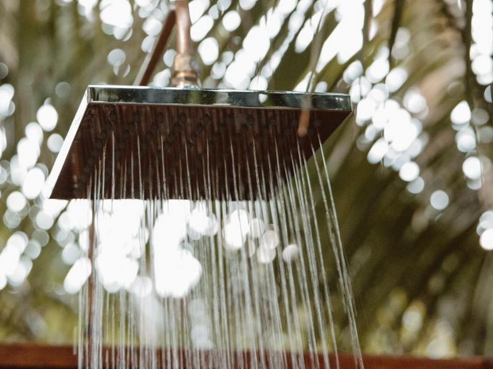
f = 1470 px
Depth to the shower nozzle seen at <189, 133>, please.
A: 254.9 cm B: 166.1 cm C: 108.2 cm D: 70.5 cm
C
